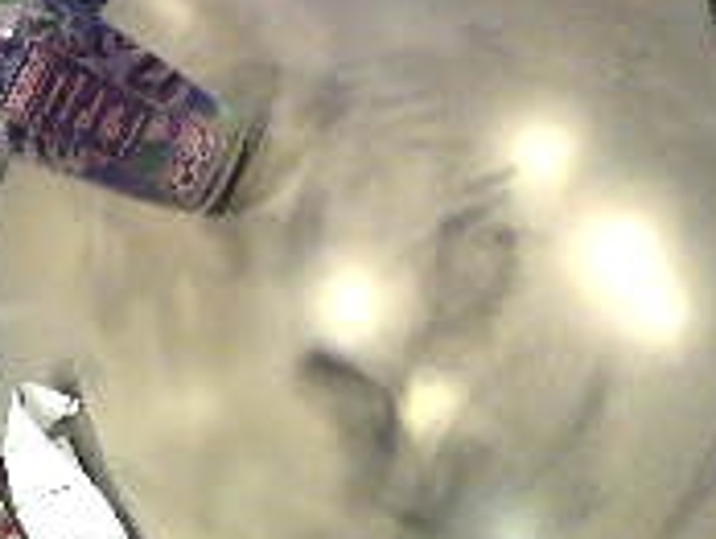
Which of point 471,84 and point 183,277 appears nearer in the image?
point 471,84

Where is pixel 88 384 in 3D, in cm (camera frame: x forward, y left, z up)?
(20.1, 22.8, -10.4)

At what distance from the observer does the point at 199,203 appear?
0.15m

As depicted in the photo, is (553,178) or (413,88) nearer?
(553,178)

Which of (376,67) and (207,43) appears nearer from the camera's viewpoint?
(376,67)

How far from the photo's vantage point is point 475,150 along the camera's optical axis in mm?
129

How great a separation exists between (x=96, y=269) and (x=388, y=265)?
0.23 metres

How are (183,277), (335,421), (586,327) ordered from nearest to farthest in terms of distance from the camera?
(586,327)
(335,421)
(183,277)

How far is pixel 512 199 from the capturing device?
0.12 m

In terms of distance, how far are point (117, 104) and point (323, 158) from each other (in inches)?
3.91

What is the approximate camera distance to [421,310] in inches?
5.19

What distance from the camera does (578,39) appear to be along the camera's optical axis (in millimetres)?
114

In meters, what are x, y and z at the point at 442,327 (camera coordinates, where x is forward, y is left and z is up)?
(0.129, -0.036, -0.025)

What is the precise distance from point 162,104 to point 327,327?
5.08 inches

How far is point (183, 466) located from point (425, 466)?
153mm

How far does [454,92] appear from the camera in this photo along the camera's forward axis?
0.436ft

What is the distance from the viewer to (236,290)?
15.9 cm

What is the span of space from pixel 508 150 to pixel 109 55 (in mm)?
172

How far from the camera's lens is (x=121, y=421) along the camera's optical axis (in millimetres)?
185

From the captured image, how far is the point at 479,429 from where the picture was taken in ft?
0.40

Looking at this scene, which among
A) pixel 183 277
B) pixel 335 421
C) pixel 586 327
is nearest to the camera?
pixel 586 327

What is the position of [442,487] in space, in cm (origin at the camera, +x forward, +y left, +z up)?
(12.2, -3.8, -9.9)

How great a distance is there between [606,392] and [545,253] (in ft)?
0.22
